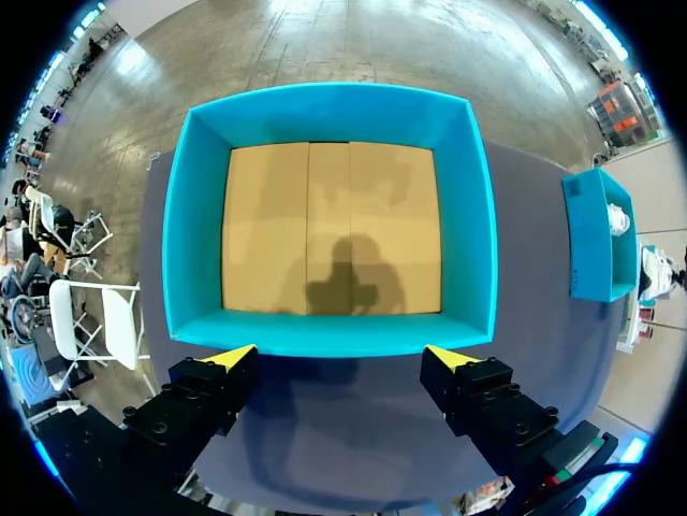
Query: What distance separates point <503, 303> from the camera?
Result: 34.4 cm
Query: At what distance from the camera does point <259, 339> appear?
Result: 22.4 cm
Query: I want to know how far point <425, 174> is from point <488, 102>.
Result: 156.0 cm
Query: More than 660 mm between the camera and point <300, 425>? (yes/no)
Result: no
